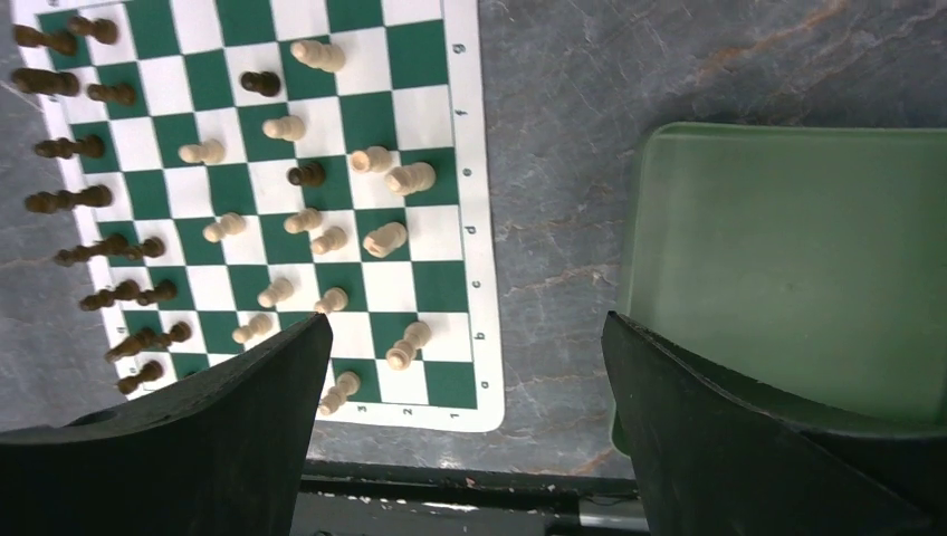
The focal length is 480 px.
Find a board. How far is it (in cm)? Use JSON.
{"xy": [399, 103], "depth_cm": 30.2}
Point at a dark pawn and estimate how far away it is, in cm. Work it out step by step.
Pixel: (261, 83)
Opposite edges: (241, 84), (280, 84)
Size in pixels = 280 - 241 = 39 px
Actual size ≈ 2.6 cm
Distance = focal length × actual size / size in pixels = 480 × 2.6 / 39 = 32.0 cm
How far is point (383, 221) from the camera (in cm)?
32.6
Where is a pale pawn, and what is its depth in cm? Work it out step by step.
Pixel: (231, 226)
Opposite edges: (203, 235), (244, 219)
Size in pixels = √((244 - 203)² + (235 - 219)²) = 44 px
Actual size ≈ 2.9 cm
Distance = focal length × actual size / size in pixels = 480 × 2.9 / 44 = 31.6 cm
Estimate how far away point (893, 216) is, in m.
0.26
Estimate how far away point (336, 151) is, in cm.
31.9
